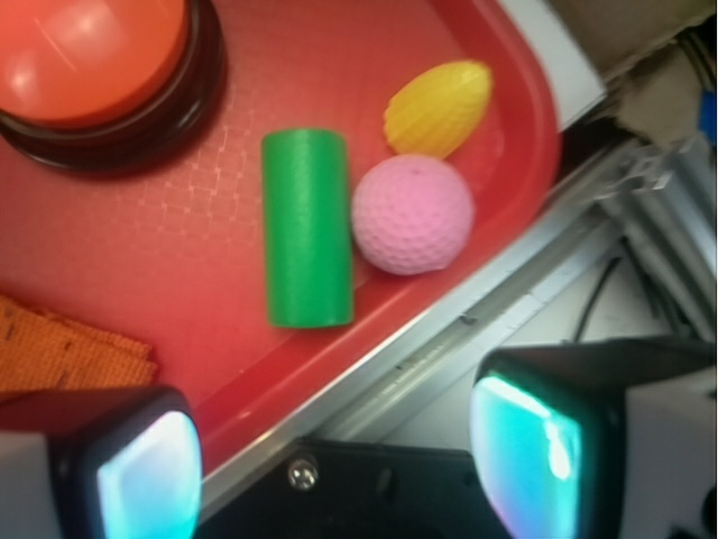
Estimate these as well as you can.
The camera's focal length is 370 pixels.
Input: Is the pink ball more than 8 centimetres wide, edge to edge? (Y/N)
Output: N
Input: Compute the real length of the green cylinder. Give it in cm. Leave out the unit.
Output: 6.1
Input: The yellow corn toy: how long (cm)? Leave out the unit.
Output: 4.4
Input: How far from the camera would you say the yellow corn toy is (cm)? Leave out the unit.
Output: 12.2
